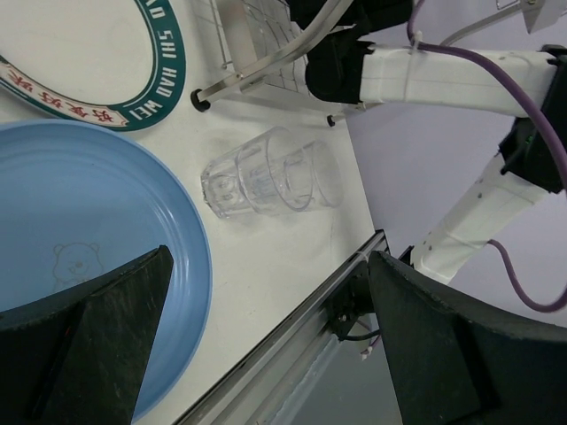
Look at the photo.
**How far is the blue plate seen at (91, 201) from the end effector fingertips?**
16.6 cm

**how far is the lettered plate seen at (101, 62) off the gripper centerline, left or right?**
14.4 cm left

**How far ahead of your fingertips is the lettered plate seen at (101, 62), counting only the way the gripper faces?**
19.0 cm

